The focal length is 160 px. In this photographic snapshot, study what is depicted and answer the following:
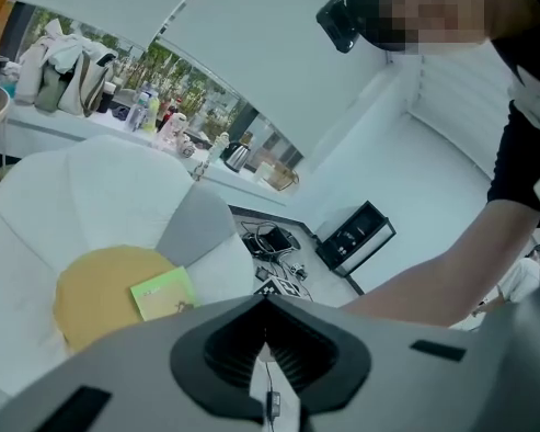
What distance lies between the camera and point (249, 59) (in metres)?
0.822

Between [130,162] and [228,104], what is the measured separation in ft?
3.488

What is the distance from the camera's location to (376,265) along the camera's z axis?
2.271 m

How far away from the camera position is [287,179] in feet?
6.056

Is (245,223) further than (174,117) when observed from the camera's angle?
Yes

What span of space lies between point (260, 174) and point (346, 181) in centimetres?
174.7

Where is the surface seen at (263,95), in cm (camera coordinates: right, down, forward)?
(-4.5, -89.3, 107.0)

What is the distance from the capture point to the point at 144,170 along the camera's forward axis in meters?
0.504

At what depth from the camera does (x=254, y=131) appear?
1.432 metres

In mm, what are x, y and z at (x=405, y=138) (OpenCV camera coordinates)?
(2187, -1230, 2092)

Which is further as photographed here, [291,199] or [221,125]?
[291,199]

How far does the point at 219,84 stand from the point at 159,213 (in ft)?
3.621

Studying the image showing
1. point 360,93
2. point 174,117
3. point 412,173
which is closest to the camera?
point 174,117

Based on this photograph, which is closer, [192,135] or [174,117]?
[174,117]

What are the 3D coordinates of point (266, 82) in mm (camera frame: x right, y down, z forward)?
(-19, -962, 1003)

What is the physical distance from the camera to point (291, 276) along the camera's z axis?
1.468 meters

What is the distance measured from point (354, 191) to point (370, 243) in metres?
0.866

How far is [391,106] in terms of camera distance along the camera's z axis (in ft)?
5.783

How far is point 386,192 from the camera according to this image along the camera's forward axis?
226.5 cm

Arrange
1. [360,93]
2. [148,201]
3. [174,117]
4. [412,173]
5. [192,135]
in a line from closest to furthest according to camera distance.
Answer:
[148,201]
[174,117]
[192,135]
[360,93]
[412,173]

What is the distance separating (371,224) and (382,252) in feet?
1.834

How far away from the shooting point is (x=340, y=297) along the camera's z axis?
1855 millimetres

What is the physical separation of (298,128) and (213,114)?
808 mm
